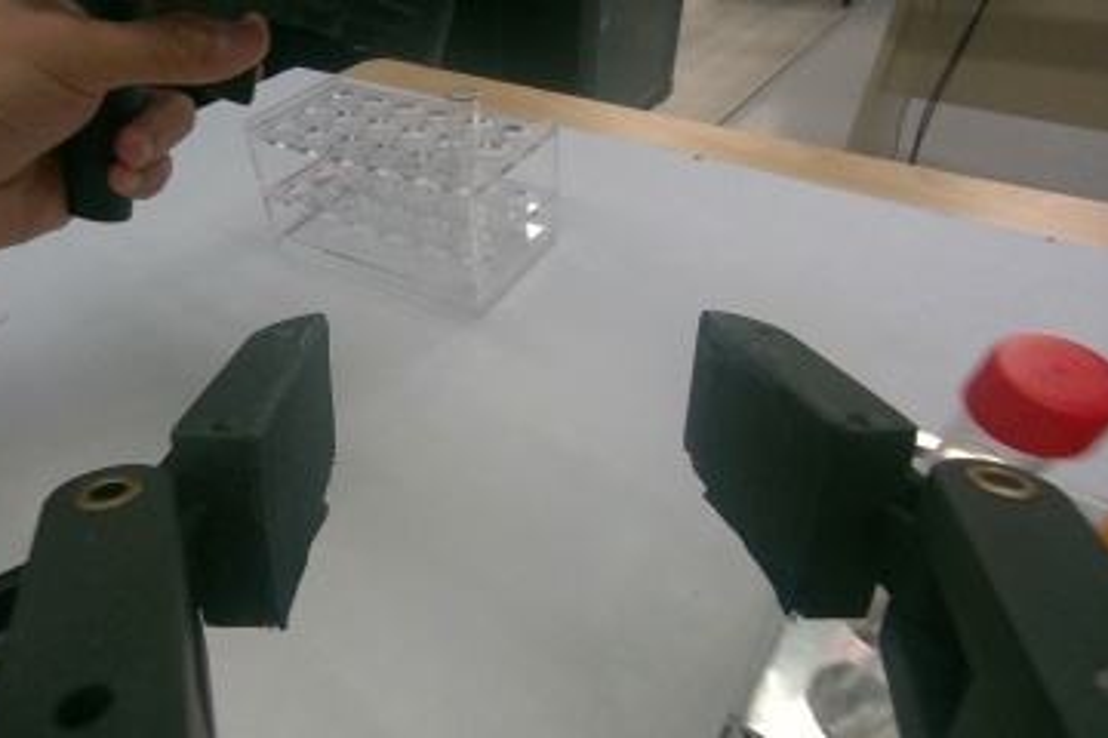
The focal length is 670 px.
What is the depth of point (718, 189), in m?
0.425
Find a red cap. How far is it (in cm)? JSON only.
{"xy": [1041, 385], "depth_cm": 11.2}
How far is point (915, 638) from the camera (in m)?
0.069
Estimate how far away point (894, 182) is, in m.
0.458
